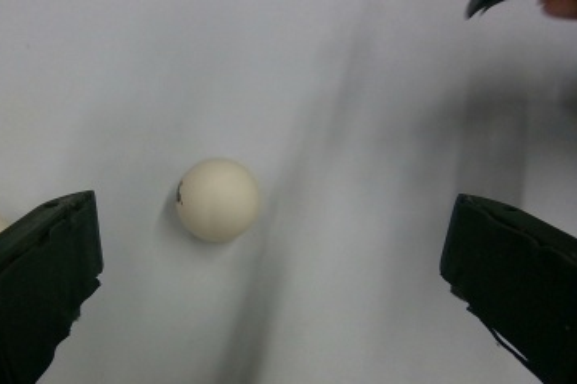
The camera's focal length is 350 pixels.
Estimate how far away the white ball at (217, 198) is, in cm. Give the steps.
Physical size ≈ 3.7 cm
Endpoints: (217, 159), (217, 240)
Size in the image = 240 - 159 = 81 px
Depth = focal length · physical size / size in the image = 350 · 3.7 / 81 = 16.0 cm
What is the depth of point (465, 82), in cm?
22.2
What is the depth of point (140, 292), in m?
0.171
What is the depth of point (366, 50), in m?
0.227
